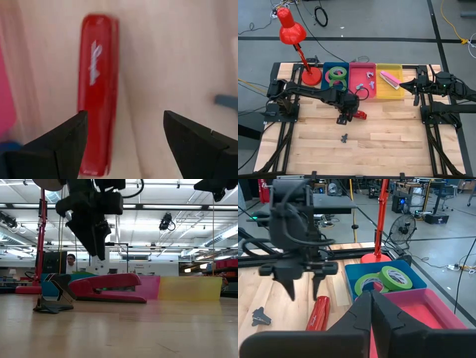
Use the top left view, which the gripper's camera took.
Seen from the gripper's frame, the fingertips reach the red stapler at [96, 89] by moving 2 centimetres left, 1 centimetre up and 4 centimetres forward.
